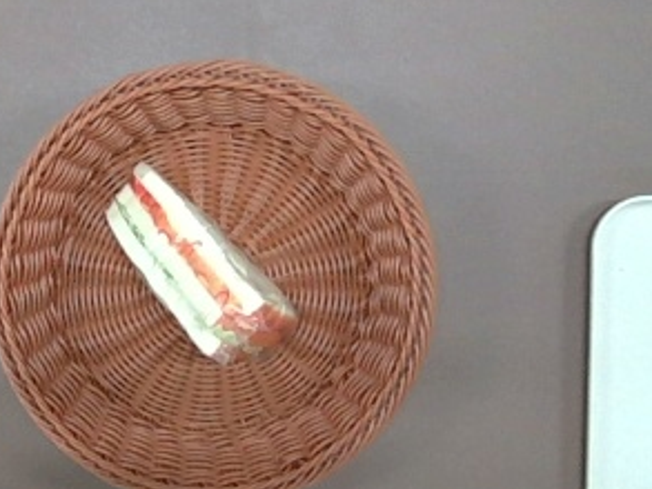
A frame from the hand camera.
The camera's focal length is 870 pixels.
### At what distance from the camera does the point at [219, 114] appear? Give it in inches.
22.9

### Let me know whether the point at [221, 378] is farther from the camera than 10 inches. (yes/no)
Yes

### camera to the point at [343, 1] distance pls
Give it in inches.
24.2

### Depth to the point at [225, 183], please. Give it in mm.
597

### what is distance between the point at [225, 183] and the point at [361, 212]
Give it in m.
0.094

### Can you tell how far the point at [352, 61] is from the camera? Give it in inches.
24.3

